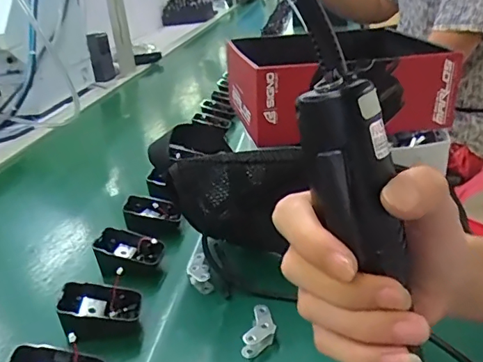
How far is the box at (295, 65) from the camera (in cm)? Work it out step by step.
Edge pixels: (228, 92), (461, 75)
Physical span ≈ 29.3 cm
Span in pixels = √((461 − 228)² + (92 − 75)²) = 234 px
Focal length ≈ 490 px
Distance = focal length × physical span ÷ span in pixels = 490 × 29.3 ÷ 234 = 61.4 cm
